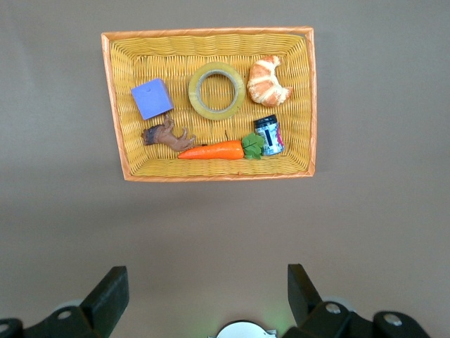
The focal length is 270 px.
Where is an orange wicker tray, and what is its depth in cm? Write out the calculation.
Position in the image: (136, 56)
Edges: (111, 107), (315, 101)
Size in pixels = √((315 - 111)² + (107 - 101)²) = 204 px
True size ≈ 39.3 cm
Distance = focal length × true size / size in pixels = 270 × 39.3 / 204 = 52.0 cm
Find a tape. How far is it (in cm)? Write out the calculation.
Position in the image: (213, 68)
Edges: (196, 71), (236, 111)
Size in pixels = √((236 - 196)² + (111 - 71)²) = 57 px
True size ≈ 11.0 cm
Distance = focal length × true size / size in pixels = 270 × 11.0 / 57 = 52.1 cm
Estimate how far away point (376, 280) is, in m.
0.675
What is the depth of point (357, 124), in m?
0.596
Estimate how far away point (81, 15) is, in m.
0.549
